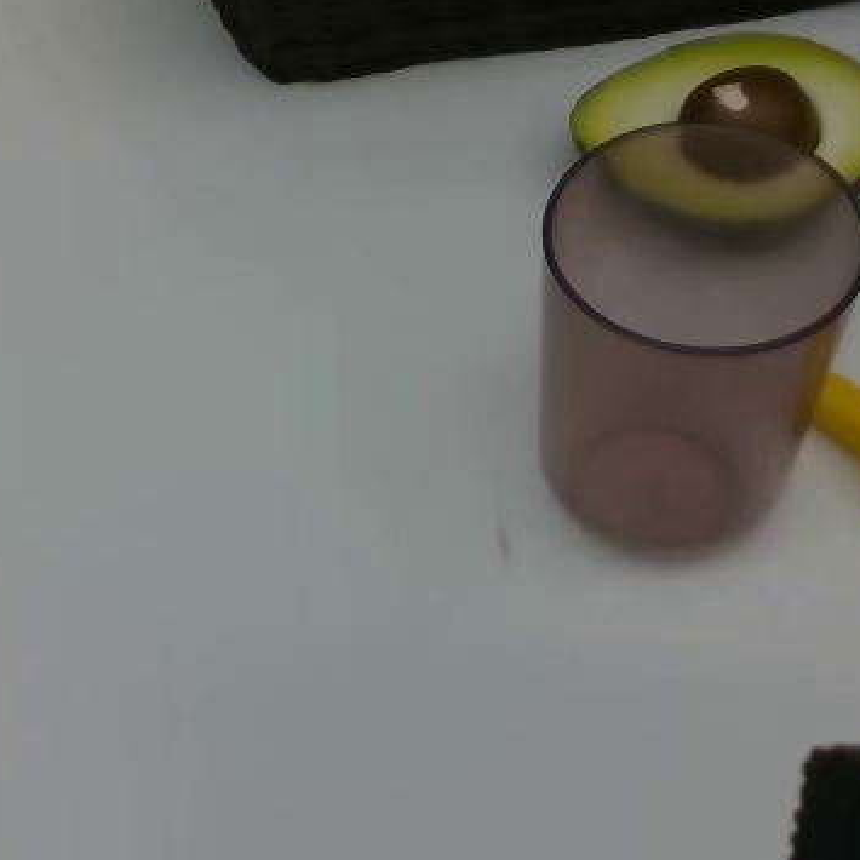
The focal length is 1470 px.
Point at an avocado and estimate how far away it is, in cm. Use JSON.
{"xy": [793, 90], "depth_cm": 41.3}
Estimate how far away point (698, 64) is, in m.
0.437
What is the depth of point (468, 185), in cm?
45.2
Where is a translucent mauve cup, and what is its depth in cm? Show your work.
Location: (701, 291)
Endpoints: (699, 547), (711, 126)
Size in pixels = sqrt((711 - 699)^2 + (547 - 126)^2) = 421 px
True size ≈ 10.1 cm
Depth = focal length * true size / size in pixels = 1470 * 10.1 / 421 = 35.3 cm
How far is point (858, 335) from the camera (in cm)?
41.0
